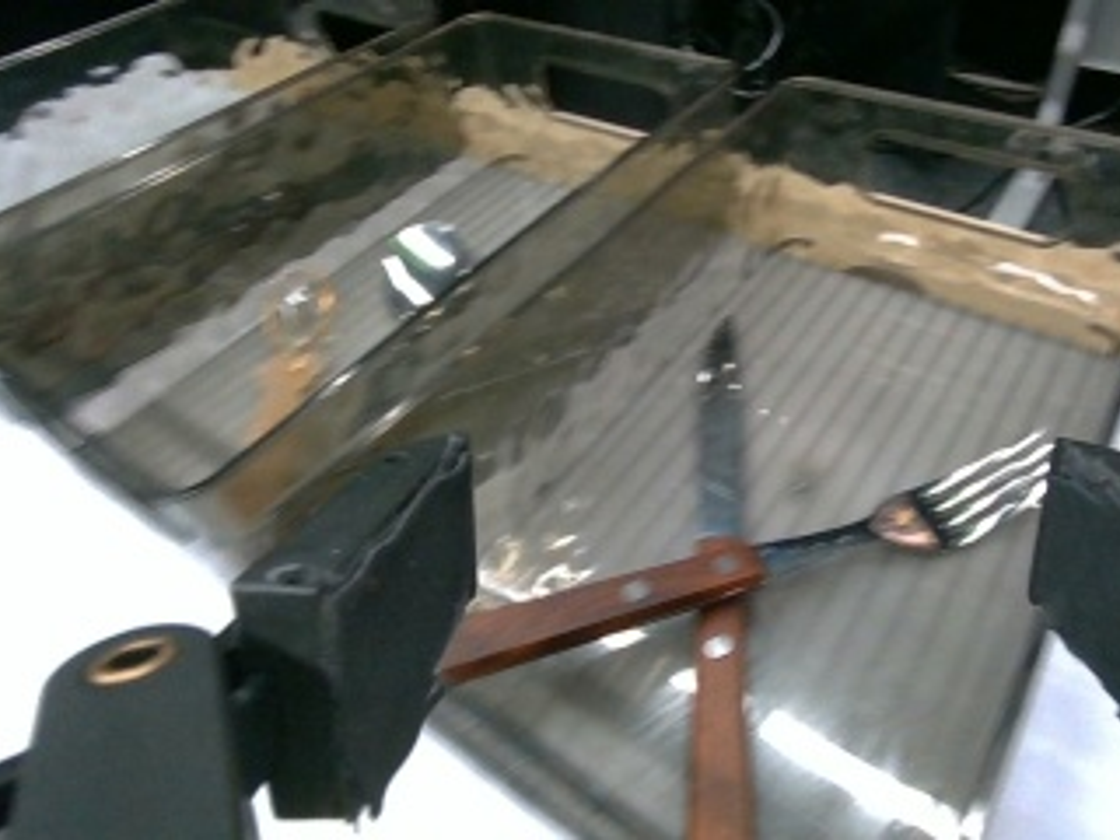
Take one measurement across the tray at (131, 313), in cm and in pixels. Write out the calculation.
True span: about 27.4 cm
Edge pixels: (16, 399), (727, 70)
Apparent span = sqrt((727 - 16)^2 + (399 - 70)^2) = 783 px
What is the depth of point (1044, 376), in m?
0.286
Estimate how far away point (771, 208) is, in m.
0.336
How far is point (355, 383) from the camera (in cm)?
20.2
